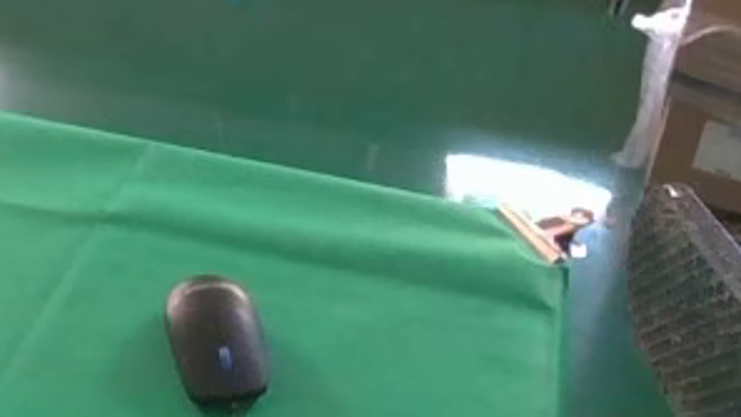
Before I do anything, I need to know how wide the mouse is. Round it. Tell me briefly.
6 cm
